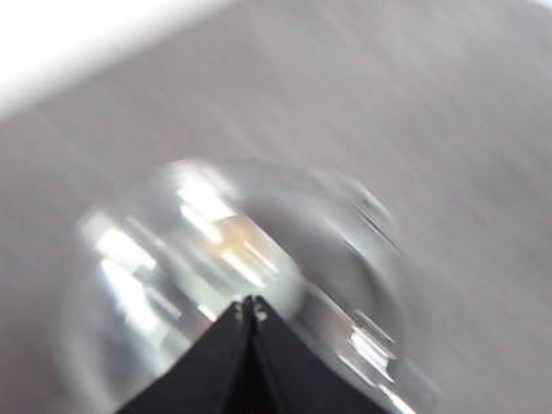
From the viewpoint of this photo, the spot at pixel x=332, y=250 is 48 centimeters away.
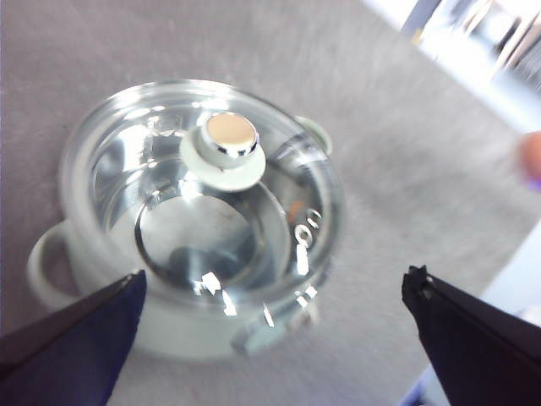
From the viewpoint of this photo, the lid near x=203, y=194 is 47 centimeters away.
